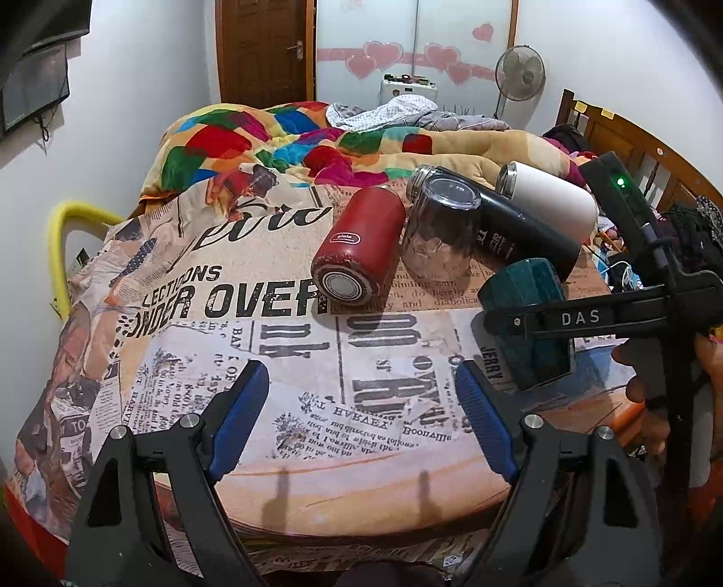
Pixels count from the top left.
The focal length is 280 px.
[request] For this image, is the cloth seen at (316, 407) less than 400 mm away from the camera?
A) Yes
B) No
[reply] A
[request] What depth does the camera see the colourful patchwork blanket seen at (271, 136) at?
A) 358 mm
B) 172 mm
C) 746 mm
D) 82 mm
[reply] C
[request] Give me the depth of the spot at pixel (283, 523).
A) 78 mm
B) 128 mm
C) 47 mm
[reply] B
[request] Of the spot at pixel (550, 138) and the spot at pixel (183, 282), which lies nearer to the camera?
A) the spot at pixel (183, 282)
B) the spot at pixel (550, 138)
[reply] A
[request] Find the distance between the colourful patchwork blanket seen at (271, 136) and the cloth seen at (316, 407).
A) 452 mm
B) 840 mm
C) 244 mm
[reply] B
